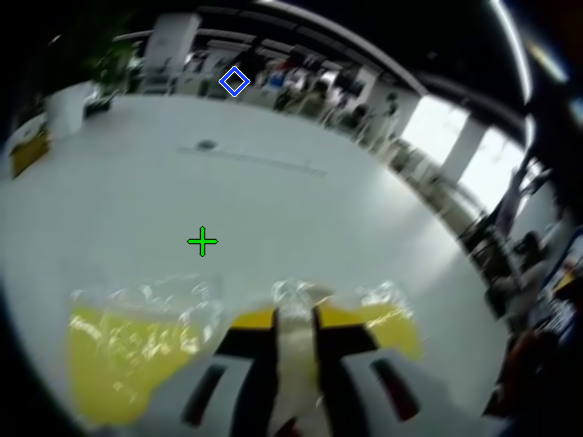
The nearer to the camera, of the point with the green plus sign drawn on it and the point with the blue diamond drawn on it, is the point with the green plus sign drawn on it.
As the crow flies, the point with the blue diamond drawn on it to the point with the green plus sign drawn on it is 273.3 cm.
